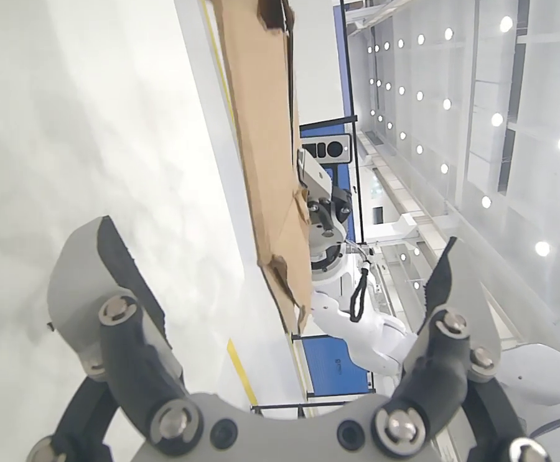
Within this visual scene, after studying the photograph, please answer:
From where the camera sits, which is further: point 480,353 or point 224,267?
point 224,267

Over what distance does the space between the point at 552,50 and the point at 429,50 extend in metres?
2.824

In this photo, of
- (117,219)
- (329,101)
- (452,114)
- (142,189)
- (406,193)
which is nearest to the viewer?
(117,219)

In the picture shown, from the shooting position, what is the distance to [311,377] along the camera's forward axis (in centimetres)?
440.9

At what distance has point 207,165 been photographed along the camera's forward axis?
0.540m

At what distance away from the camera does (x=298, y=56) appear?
102.05 inches

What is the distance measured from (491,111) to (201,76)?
17.065 feet

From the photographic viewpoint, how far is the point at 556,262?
4193 mm

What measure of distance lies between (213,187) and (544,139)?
553.2 centimetres

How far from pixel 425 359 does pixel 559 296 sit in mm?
5983

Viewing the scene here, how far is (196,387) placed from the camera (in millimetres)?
420

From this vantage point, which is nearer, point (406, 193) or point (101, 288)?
point (101, 288)

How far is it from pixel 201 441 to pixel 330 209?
0.222 m

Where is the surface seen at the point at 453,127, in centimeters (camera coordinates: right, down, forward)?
(362.3, -216.5, 594.4)

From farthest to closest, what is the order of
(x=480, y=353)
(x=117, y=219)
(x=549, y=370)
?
(x=549, y=370)
(x=117, y=219)
(x=480, y=353)

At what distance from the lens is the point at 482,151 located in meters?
5.374

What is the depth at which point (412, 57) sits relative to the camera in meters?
6.596

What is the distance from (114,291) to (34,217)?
0.585 ft

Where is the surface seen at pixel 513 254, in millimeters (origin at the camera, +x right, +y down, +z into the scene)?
(4116, 421, 4999)

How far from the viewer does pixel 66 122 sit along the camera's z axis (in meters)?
0.243

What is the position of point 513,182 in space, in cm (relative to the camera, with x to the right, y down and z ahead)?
(396.3, -82.1, 477.2)

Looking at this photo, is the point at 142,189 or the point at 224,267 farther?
the point at 224,267

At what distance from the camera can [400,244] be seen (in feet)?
22.678
